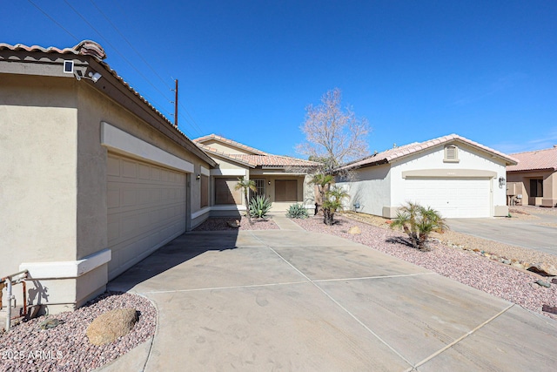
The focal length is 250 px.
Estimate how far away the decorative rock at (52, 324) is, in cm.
320.1
